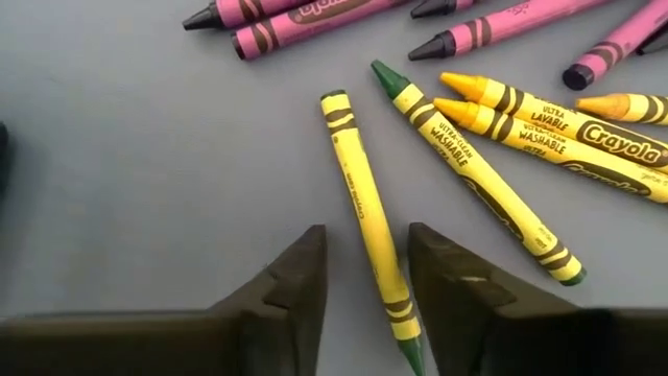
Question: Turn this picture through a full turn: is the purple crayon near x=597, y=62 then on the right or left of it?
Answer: Right.

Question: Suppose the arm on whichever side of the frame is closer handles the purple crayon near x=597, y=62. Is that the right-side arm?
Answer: Yes.

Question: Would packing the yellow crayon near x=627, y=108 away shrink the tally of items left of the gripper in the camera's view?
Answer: No.

